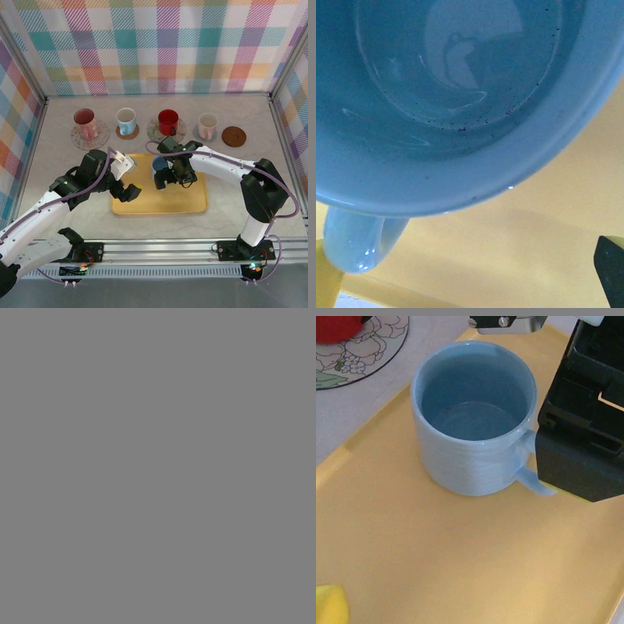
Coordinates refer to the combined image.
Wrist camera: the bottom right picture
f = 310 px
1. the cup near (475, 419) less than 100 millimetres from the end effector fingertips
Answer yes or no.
No
